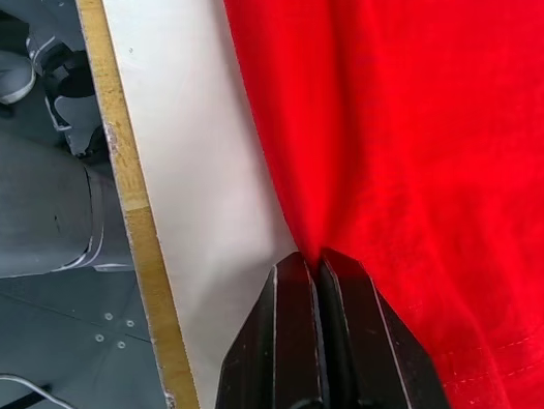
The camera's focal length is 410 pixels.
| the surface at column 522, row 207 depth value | 4.3 inches |
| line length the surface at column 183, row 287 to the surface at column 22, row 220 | 7.0 inches |
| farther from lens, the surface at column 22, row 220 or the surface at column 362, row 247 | The surface at column 22, row 220 |
